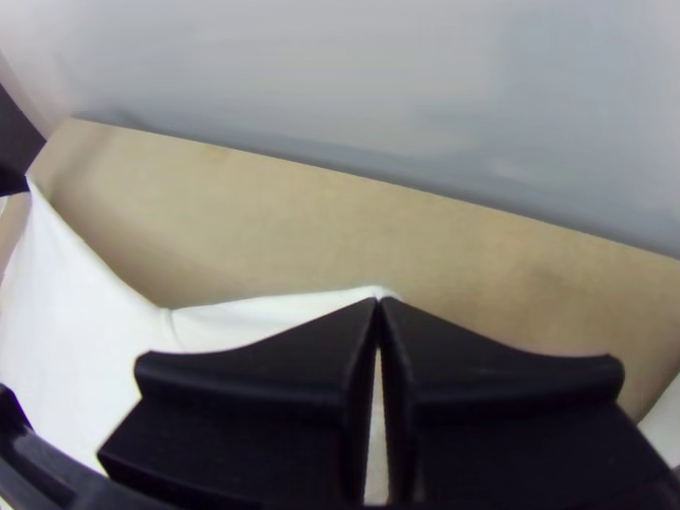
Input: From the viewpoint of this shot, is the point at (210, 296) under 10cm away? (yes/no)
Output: No
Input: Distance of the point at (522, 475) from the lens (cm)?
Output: 2.9cm from the camera.
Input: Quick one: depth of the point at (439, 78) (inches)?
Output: Close to 8.7in.
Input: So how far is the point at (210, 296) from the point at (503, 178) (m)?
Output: Roughly 0.264m in a straight line.
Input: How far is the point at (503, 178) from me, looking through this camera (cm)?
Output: Close to 28.2cm.
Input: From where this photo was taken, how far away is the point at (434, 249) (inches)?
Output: About 8.8in.
